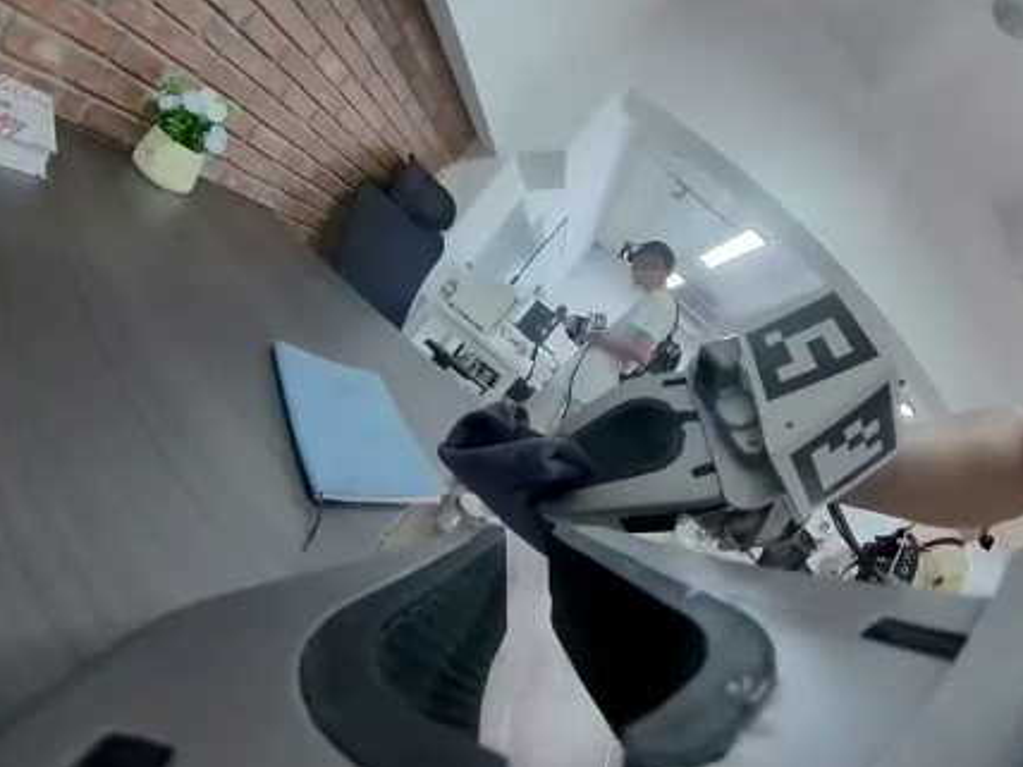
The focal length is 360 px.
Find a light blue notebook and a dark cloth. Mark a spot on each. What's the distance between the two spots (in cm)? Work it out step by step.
Light blue notebook: pixel (357, 448), depth ~ 32.5 cm
Dark cloth: pixel (517, 469), depth ~ 18.0 cm
Gap across the image ~ 15.7 cm
Depth gap = 32.5 - 18.0 = 14.5 cm
Distance = sqrt(gap across the image**2 + depth gap**2) = sqrt(15.7**2 + 14.5**2) = 21.4 cm
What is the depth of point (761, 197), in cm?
145.7
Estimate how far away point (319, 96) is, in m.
0.698
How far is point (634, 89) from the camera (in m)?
1.442
